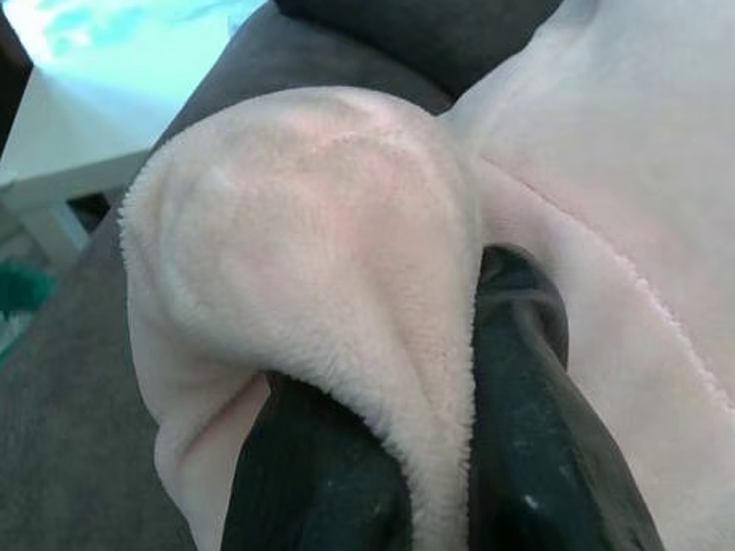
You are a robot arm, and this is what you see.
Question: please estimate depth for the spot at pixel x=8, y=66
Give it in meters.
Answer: 0.994 meters

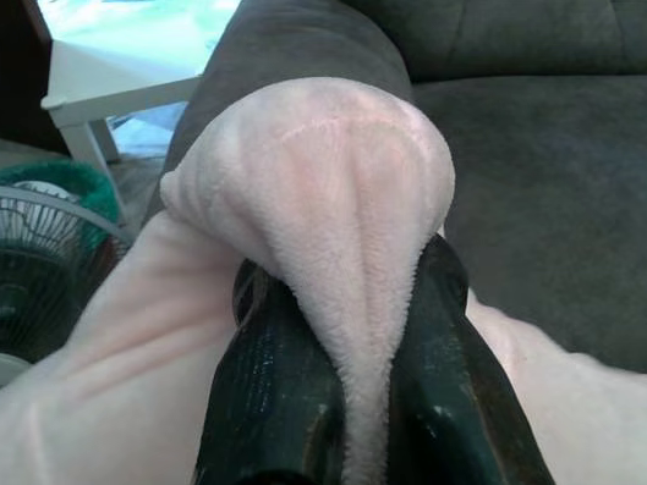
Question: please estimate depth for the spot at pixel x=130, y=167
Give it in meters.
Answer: 1.265 meters

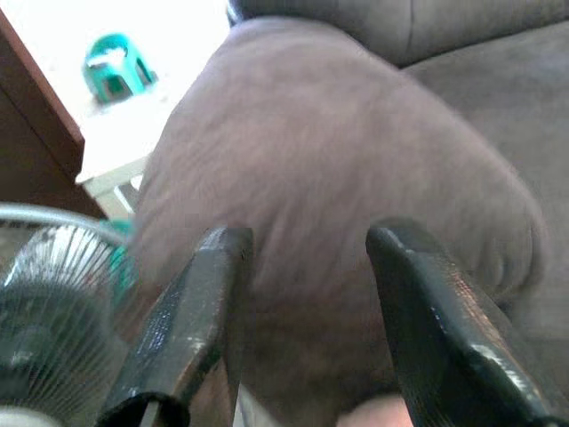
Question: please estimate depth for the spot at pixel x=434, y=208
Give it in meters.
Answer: 0.183 meters

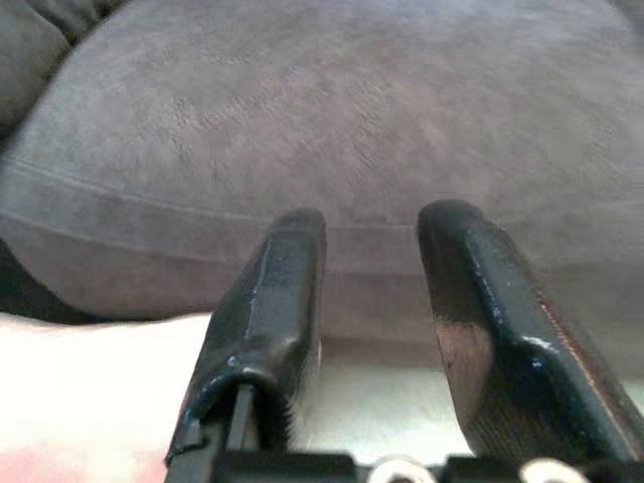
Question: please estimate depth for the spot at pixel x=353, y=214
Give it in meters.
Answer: 0.273 meters

